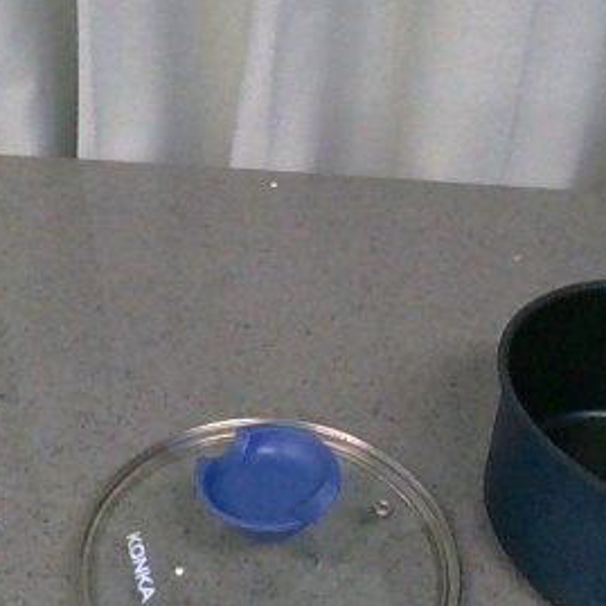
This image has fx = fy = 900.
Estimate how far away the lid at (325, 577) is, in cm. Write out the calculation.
Physical span: about 16.5 cm
Edge pixels: (77, 577), (460, 577)
Span in pixels = 460 - 77 = 383 px
Depth = focal length * physical span / span in pixels = 900 * 16.5 / 383 = 38.8 cm
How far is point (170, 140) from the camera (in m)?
0.748
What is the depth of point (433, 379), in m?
0.513
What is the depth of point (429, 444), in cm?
46.6
